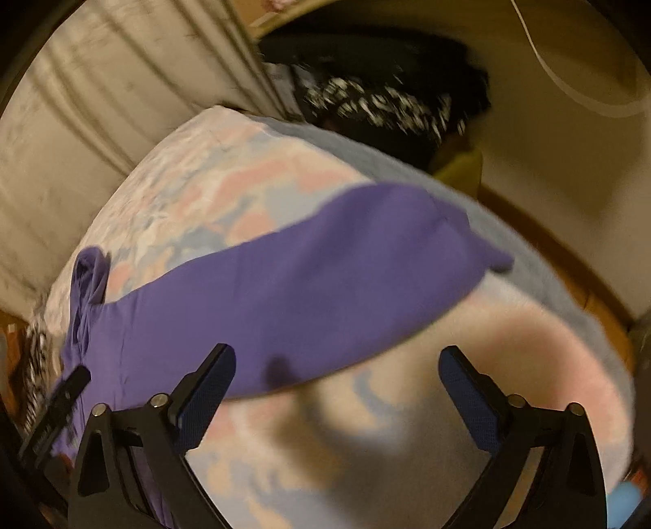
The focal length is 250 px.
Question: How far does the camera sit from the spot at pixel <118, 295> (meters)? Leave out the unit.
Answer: 0.348

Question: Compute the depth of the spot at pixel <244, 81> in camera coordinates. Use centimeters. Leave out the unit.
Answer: 92.0

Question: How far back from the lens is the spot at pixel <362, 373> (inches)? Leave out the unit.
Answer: 7.0

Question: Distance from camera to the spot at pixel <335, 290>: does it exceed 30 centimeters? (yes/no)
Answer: no

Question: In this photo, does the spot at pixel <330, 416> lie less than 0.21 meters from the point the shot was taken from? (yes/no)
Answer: yes

